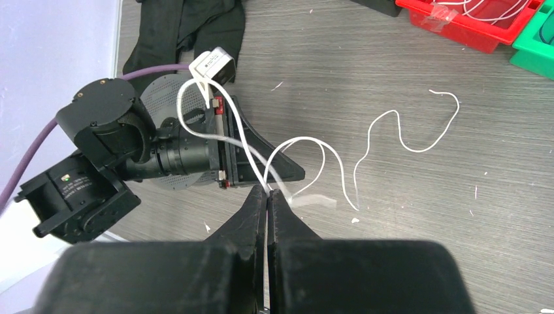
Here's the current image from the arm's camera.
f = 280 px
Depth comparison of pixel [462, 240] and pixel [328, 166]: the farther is pixel [328, 166].
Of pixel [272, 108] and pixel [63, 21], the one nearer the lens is pixel [272, 108].
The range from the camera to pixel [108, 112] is 23.5 centimeters.
